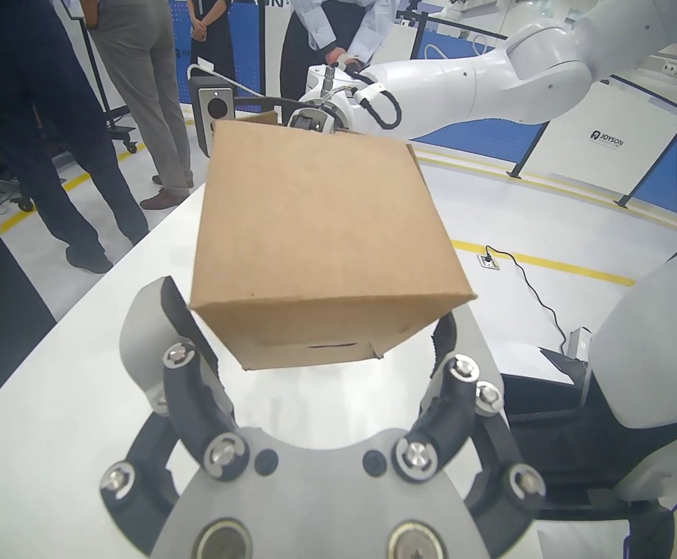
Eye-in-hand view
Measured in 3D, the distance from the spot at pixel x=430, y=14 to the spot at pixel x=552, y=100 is 2791 mm.
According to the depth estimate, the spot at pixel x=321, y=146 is 98 mm from the camera.
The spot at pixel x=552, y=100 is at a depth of 300 mm.
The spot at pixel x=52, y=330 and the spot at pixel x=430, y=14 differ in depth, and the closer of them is the spot at pixel x=52, y=330.
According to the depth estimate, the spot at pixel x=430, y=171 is 2566 mm from the camera.
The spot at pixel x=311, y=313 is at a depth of 77 mm.
